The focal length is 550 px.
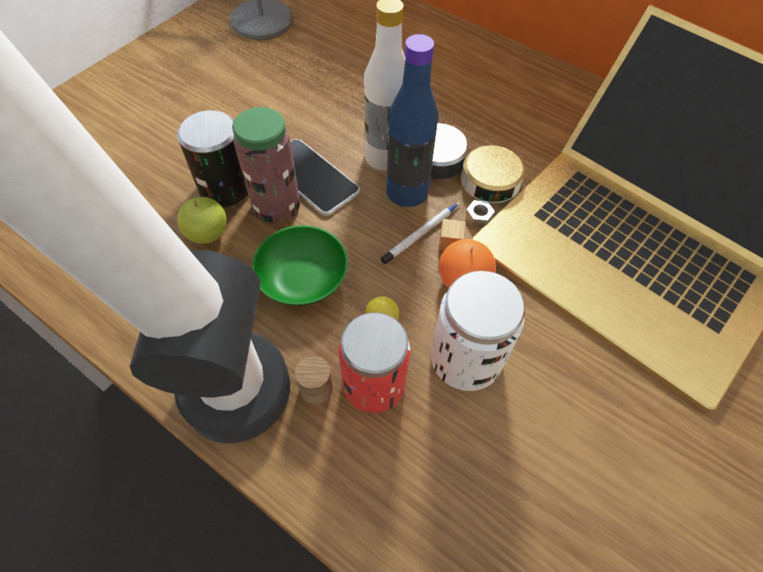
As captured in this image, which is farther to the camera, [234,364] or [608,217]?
[608,217]

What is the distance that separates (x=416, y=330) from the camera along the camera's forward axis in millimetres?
656

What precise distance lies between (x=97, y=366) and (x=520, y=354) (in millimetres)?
489

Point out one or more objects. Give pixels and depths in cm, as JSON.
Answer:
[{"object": "can", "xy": [213, 156], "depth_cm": 66.9}, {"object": "bottle", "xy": [383, 81], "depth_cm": 67.0}]

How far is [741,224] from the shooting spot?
70.0cm

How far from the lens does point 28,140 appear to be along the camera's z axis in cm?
27.5

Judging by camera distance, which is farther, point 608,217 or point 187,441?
point 608,217

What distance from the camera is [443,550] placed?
52.9cm

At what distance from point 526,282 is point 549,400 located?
15.1 cm

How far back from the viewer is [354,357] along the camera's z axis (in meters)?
0.516

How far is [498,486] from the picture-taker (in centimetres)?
56.2

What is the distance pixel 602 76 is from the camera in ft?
2.999

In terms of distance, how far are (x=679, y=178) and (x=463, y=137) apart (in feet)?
0.960

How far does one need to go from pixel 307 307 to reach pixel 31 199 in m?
0.397

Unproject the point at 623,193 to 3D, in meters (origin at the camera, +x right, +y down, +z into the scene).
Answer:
(0.338, -0.129, 0.763)

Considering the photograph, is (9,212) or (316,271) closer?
(9,212)

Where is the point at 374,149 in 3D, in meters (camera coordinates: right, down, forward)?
(-0.009, -0.191, 0.766)

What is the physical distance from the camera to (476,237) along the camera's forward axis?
2.354 feet
